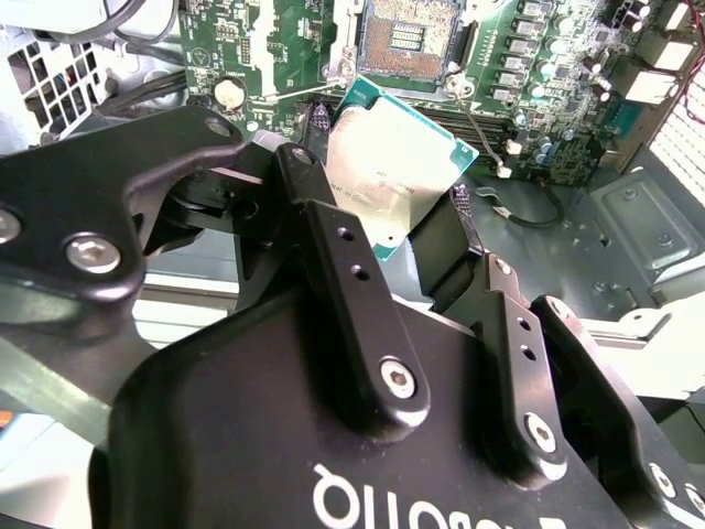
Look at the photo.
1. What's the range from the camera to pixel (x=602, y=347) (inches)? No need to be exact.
9 inches
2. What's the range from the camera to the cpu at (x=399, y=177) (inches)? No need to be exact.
6 inches
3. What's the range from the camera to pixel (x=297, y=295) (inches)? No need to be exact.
3 inches
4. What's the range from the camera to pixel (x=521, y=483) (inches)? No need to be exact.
3 inches
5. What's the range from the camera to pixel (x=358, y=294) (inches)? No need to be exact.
3 inches
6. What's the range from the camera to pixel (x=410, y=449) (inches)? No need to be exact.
3 inches
